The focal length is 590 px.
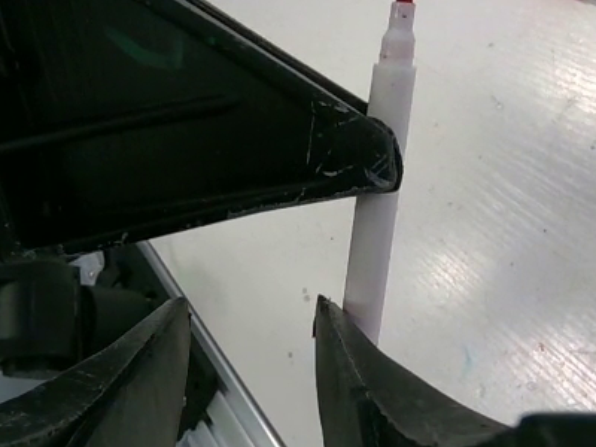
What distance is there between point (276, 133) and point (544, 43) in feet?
0.721

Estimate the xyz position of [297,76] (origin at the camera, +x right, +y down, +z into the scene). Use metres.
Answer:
(0.000, -0.030, 0.119)

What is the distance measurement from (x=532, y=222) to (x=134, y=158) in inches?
8.48

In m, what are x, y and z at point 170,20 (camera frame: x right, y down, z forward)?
(-0.025, -0.040, 0.115)

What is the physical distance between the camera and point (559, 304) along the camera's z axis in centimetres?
26.7

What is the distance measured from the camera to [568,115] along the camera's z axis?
278 mm

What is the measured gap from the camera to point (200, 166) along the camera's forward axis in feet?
0.409

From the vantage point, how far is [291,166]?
0.409ft

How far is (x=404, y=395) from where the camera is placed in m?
0.085

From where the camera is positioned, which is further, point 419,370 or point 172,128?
point 419,370

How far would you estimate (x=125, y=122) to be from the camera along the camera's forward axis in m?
0.119

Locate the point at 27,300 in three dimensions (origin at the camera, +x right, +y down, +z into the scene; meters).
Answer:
(-0.179, 0.051, 0.377)

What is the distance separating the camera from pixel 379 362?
0.100m

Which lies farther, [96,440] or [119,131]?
[119,131]

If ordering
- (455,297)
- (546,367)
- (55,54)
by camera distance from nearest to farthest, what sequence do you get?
(55,54) → (546,367) → (455,297)

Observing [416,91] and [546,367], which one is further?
[416,91]

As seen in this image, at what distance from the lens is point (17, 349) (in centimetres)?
36.5

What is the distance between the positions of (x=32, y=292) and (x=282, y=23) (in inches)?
10.27

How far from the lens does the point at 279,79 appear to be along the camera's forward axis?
119 millimetres

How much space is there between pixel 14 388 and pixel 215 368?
15.35 inches

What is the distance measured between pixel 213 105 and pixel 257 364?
306mm

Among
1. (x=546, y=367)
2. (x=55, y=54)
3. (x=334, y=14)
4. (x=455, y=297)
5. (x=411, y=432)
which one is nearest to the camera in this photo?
(x=411, y=432)

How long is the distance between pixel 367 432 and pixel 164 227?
0.068 m
